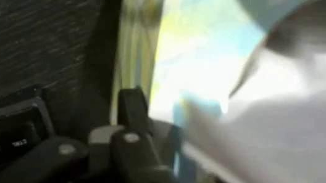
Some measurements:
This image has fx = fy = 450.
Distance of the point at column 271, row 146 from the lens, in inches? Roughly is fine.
5
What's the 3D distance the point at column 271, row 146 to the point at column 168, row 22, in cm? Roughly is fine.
5
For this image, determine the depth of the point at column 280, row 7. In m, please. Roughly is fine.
0.15
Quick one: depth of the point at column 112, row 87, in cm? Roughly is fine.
28
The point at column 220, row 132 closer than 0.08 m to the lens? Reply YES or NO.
NO
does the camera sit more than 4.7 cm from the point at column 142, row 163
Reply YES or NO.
YES
